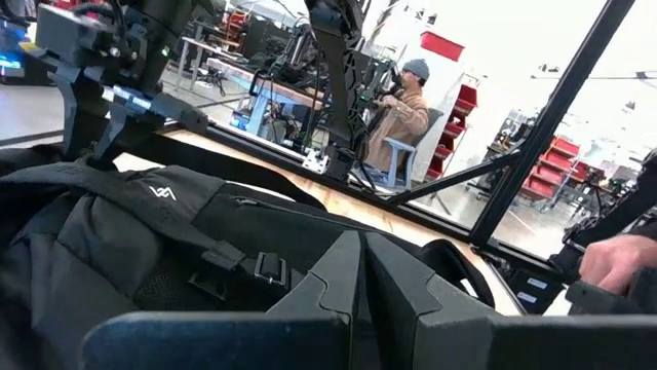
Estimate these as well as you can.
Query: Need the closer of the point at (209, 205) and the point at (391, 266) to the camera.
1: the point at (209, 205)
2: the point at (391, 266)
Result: 2
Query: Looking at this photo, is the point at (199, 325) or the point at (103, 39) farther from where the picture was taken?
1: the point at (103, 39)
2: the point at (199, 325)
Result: 1
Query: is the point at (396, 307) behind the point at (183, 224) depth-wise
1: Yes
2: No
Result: 2
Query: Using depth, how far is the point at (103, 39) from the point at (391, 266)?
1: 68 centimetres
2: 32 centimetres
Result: 2
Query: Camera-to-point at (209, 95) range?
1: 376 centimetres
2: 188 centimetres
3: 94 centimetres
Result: 1
